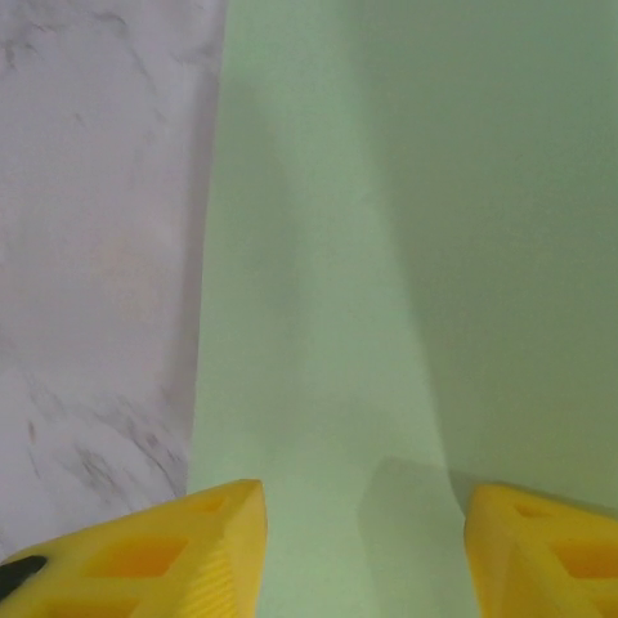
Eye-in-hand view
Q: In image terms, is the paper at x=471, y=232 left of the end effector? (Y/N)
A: N
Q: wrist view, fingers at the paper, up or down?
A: It has to go up to point at the paper.
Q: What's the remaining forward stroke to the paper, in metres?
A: Close to 0.016 m.
